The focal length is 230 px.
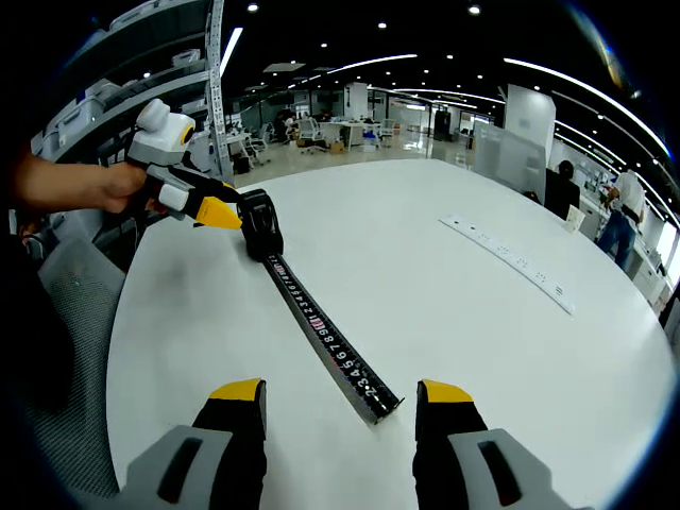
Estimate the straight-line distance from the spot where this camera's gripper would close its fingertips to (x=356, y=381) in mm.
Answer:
36

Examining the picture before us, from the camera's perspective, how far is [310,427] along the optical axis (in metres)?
0.137

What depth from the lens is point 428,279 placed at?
26.0 cm

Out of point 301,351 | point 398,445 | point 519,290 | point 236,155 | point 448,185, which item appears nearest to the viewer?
point 398,445

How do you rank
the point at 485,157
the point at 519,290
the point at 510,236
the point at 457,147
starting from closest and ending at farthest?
the point at 519,290, the point at 510,236, the point at 485,157, the point at 457,147

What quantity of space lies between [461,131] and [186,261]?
21.160 feet

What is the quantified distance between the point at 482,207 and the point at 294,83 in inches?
251.59

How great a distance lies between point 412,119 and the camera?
179.92 inches

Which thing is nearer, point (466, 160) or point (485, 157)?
point (485, 157)

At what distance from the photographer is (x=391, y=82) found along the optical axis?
14.537 ft

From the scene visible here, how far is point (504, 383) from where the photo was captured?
150mm

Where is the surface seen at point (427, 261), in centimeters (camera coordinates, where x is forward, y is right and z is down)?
(28.8, 11.5, -1.3)

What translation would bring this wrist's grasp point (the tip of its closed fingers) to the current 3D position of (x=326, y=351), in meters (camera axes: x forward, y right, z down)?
(0.053, -0.017, 0.004)

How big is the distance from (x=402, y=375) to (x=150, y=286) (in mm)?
364

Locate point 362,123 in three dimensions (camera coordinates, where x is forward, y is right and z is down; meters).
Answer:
(4.097, 0.441, -3.196)

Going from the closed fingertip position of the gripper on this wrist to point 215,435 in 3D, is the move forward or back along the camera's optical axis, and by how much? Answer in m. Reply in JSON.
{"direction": "back", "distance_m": 0.074}

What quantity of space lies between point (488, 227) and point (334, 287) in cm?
33.8

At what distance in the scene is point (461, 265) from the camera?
283mm

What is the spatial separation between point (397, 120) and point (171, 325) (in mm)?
6015

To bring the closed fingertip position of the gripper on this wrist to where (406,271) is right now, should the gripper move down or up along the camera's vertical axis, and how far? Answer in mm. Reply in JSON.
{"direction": "up", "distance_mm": 62}

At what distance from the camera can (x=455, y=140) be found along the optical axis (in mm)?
4556

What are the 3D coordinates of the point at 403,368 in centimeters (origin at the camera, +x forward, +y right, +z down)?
(17.5, 5.2, 8.3)

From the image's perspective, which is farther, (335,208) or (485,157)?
(485,157)

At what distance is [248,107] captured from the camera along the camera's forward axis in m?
4.207

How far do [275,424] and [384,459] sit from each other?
0.085m

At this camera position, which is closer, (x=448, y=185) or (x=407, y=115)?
(x=448, y=185)

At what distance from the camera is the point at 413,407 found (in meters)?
0.147
